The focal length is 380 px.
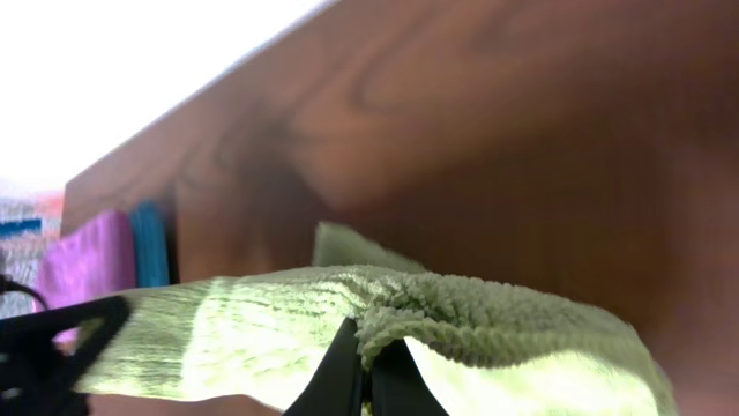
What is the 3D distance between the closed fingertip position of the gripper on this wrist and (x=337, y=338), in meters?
0.018

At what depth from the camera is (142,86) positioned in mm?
510

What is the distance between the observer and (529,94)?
0.708ft

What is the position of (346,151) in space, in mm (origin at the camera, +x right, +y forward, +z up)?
(-15, 299, 43)

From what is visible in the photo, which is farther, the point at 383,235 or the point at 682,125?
the point at 383,235

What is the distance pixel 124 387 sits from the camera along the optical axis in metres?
0.204

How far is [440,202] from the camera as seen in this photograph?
24.2 centimetres

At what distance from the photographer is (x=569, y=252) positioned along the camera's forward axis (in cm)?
19.2

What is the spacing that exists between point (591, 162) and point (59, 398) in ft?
1.009

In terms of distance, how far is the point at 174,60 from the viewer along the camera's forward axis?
1.487 ft

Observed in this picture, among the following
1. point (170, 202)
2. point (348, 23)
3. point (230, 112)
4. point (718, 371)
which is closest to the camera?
point (718, 371)

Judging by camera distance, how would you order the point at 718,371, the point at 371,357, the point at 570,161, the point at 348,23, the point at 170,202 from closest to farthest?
the point at 371,357, the point at 718,371, the point at 570,161, the point at 348,23, the point at 170,202

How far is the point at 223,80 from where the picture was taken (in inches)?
17.35

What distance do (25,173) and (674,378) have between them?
113.3 cm

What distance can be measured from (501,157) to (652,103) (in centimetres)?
7.5

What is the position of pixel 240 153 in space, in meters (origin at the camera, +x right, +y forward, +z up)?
(-0.132, 0.394, 0.056)

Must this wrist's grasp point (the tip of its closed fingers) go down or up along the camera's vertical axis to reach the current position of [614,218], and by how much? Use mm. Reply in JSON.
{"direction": "up", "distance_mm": 29}

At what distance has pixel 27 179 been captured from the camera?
86.9 centimetres

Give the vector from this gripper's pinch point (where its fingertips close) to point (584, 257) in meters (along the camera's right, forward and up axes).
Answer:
(0.111, 0.093, 0.009)

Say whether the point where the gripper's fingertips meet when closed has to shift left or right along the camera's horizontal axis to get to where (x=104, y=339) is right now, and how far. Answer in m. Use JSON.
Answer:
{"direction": "left", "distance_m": 0.149}

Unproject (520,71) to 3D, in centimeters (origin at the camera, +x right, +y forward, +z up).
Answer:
(9.1, 22.1, 8.0)

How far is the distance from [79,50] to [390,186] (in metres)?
0.447

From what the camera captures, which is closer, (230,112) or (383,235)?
(383,235)

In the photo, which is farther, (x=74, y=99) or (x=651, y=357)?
(x=74, y=99)

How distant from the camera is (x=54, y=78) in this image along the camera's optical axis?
509mm

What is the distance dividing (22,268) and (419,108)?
1.105m

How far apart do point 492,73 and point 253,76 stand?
0.267 metres
